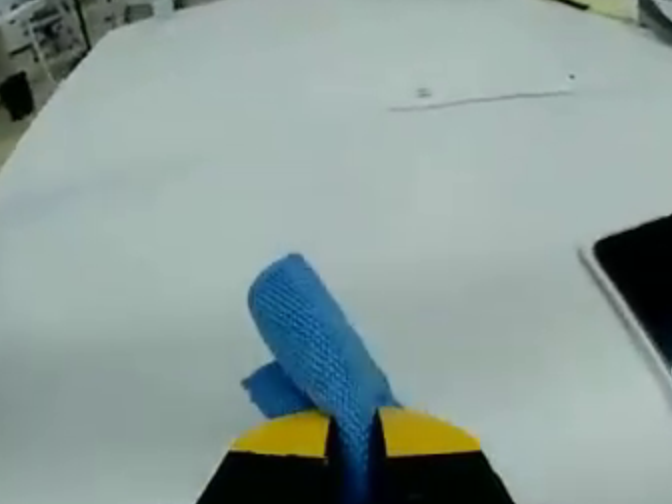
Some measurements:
The spot at pixel (121, 201) or the blue cloth at (319, 361), farther from camera?
spot at pixel (121, 201)

Compute the depth difference, the spot at pixel (409, 93) minus the spot at pixel (549, 411). (Unit: meters)
0.217

Is the gap between the camera and the spot at pixel (323, 155) smaller than 0.16 m? Write 1 for yes and 0 for no.
0

Guess how far the spot at pixel (75, 29) is from the lens. (Unit: meters)
2.893

Given 0.4 m, is the spot at pixel (349, 273) nearer the camera than that? Write 1 for yes and 0 for no.
1

What is the distance between the camera and the spot at pixel (517, 139)? (Unit: meters)
0.330

Not the pixel distance, the real one: how far is the spot at pixel (75, 29) from the blue cloth at (319, 361)? (Unit: meters)
4.162

